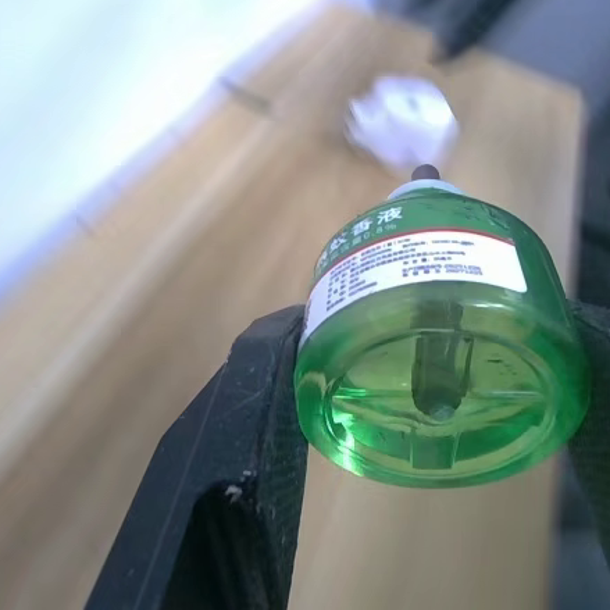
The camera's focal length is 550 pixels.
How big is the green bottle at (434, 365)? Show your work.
True span: about 4.7 cm
Edges: (382, 205), (472, 483)
Span in the image = sqrt((472 - 382)^2 + (483 - 205)^2) = 292 px
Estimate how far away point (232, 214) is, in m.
0.33
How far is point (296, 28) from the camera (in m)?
0.49
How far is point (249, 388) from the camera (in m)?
0.07
